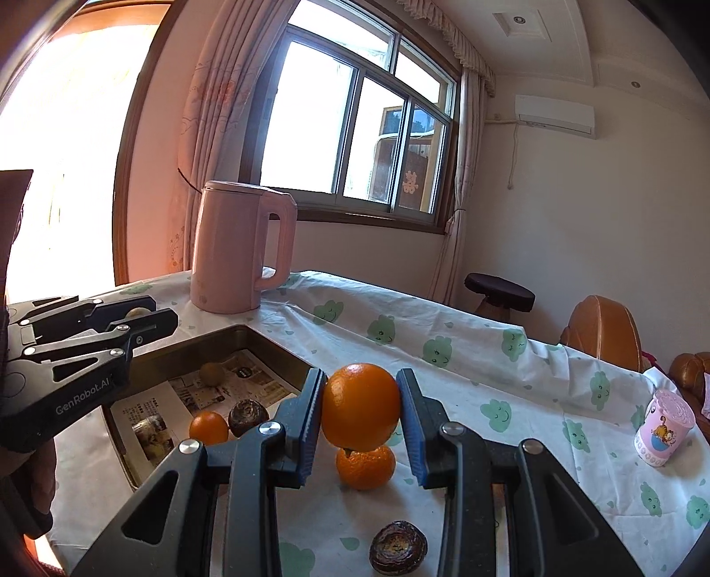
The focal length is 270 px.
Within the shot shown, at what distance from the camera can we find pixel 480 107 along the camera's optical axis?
181.0 cm

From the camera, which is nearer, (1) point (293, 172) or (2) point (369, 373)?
(2) point (369, 373)

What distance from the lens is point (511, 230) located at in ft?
6.939

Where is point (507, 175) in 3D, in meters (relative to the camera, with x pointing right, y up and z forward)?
(1.379, 1.198, 2.031)

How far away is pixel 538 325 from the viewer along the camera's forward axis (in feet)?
6.765

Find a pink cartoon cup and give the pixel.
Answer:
(664, 426)

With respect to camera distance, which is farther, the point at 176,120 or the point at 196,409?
the point at 176,120

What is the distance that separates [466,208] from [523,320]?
1.142 metres

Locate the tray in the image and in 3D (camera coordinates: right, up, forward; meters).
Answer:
(271, 344), at (-0.096, -0.043, 0.289)

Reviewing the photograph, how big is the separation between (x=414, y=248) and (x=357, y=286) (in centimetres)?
169.0

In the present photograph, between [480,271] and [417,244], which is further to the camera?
[480,271]

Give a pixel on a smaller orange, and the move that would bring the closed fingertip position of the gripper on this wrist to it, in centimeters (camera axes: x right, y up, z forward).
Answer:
[365,466], offset (0.4, -8.1, 4.5)

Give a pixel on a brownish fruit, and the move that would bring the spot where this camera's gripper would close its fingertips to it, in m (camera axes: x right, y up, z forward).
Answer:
(212, 373), offset (-0.155, -0.035, 0.124)

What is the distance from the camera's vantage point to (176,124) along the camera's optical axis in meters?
0.681

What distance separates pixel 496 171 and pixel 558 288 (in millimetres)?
1213

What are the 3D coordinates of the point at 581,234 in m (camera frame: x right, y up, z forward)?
(1.885, 0.606, 1.667)

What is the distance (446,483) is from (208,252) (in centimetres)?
44.9

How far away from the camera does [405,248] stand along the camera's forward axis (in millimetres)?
1983

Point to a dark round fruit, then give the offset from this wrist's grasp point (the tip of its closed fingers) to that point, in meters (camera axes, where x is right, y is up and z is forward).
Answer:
[249, 417], offset (-0.093, -0.059, 0.076)

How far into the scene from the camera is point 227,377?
27.7 cm

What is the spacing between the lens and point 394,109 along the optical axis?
5.096 ft

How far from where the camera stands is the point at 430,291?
242.5 centimetres
